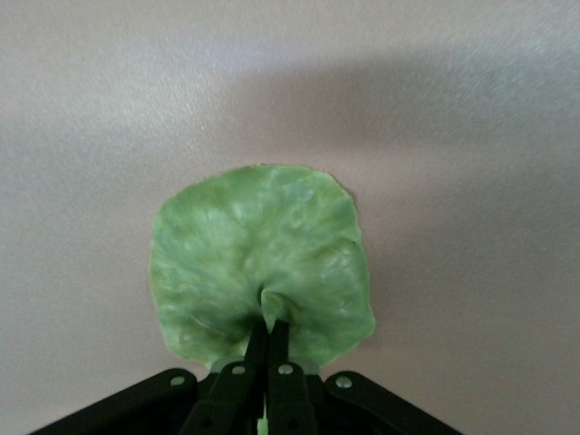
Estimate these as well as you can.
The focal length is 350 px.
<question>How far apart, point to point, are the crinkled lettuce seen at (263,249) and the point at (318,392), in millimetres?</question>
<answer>About 60 millimetres.</answer>
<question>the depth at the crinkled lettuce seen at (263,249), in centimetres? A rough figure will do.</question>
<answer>About 15 centimetres.</answer>
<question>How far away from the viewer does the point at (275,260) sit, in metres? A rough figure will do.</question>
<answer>About 0.15 metres.</answer>
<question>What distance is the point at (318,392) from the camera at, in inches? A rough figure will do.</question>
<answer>About 4 inches.</answer>
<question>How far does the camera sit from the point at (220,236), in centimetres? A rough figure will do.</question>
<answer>About 15 centimetres.</answer>
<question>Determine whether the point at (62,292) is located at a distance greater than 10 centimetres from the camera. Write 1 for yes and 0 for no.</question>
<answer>1</answer>
